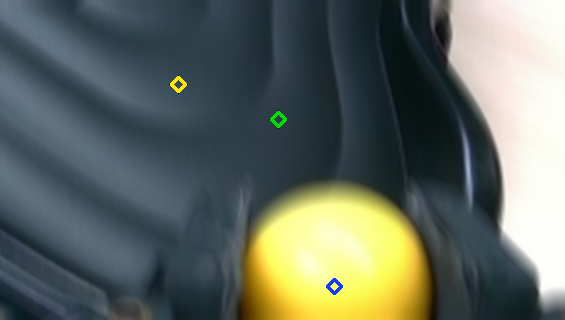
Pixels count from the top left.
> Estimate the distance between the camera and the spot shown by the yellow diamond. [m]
0.152
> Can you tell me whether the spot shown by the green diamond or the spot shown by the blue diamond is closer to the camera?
spot shown by the blue diamond
